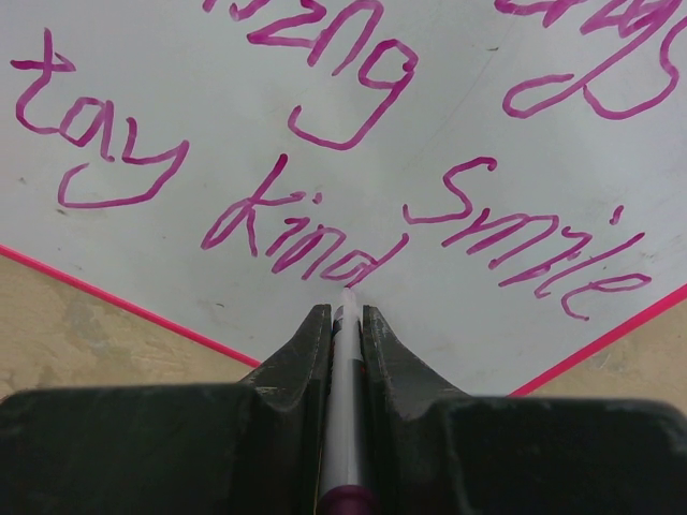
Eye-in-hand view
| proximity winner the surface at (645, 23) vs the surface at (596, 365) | surface at (645, 23) |
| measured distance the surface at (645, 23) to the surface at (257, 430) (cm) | 14.6 |
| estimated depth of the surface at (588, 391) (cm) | 27.7 |
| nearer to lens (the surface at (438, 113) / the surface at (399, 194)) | surface at (438, 113) |
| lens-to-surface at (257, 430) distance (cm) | 3.3 |
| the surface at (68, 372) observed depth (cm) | 24.7 |
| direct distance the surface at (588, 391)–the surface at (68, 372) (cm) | 32.7 |
